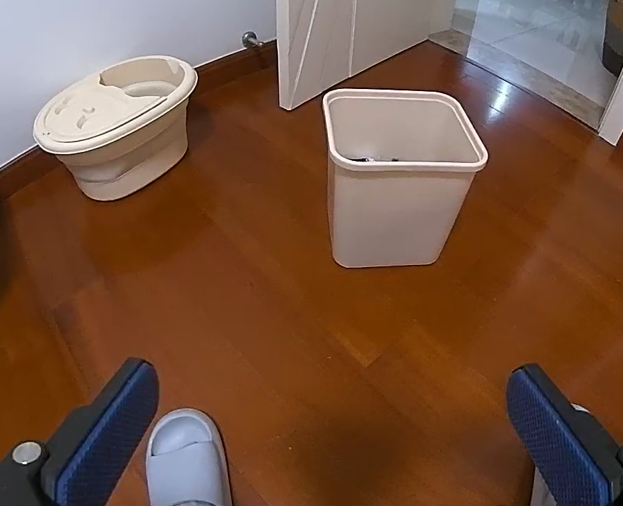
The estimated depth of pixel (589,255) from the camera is 761 mm.
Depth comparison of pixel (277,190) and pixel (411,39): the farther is pixel (411,39).
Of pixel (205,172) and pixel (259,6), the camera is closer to pixel (205,172).
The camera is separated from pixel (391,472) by 518 mm.
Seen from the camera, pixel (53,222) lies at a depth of 806 mm.
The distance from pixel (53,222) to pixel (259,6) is 818 mm.
